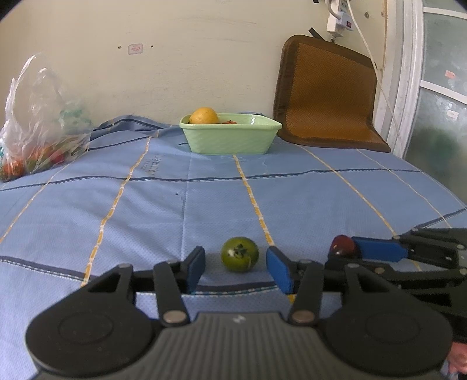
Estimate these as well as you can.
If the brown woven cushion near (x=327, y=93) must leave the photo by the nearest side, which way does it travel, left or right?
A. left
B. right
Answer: B. right
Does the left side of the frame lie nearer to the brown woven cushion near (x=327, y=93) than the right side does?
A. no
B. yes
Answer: A. no
